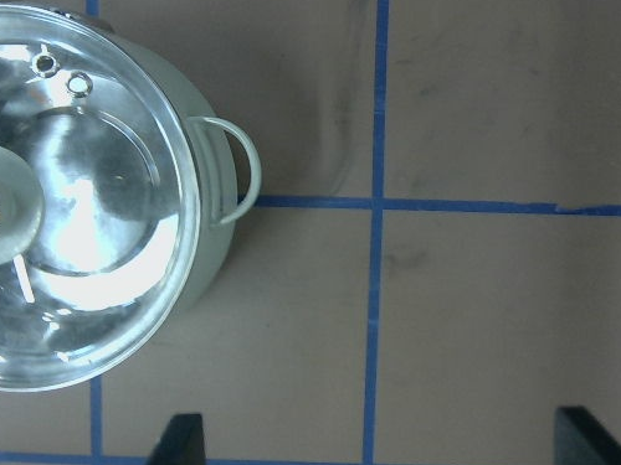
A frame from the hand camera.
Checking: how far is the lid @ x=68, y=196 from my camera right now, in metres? Approx. 0.424 m.
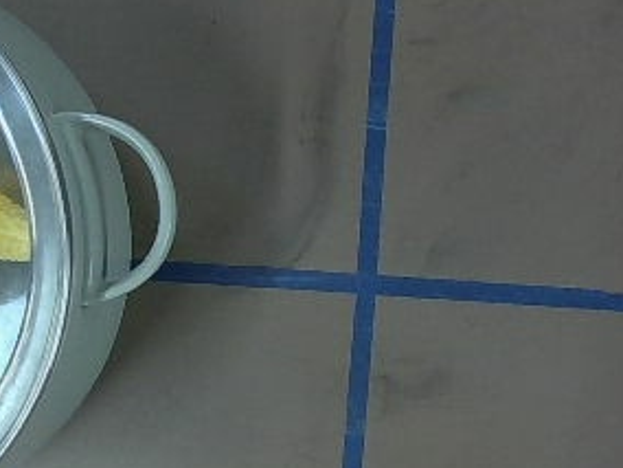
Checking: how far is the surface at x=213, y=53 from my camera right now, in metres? Approx. 0.498 m.
